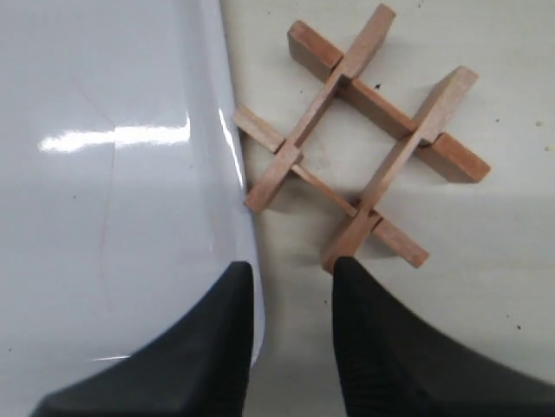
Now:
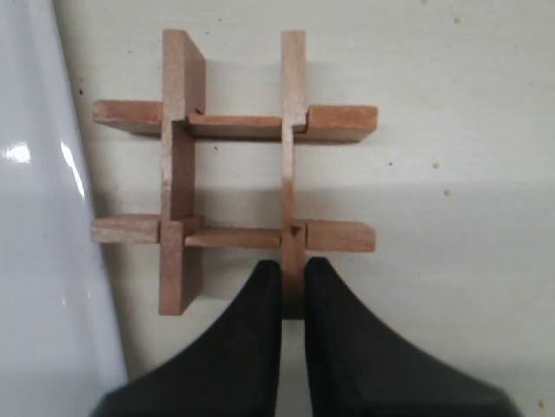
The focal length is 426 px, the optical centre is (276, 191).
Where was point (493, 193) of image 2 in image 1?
out of view
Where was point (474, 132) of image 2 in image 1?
out of view
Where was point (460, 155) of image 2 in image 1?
out of view
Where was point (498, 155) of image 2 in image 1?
out of view
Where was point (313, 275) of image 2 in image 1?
on the gripper
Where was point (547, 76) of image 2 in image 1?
out of view
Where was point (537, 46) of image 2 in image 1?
out of view
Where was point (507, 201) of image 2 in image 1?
out of view
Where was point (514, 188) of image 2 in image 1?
out of view
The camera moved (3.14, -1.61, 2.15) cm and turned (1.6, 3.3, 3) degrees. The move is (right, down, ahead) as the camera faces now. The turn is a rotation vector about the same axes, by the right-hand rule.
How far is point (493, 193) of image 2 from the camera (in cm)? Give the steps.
Same point in image 1: out of view, so can't triangulate
Depth: about 13.5 cm
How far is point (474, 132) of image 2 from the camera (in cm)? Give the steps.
Same point in image 1: out of view, so can't triangulate
Depth: about 13.5 cm
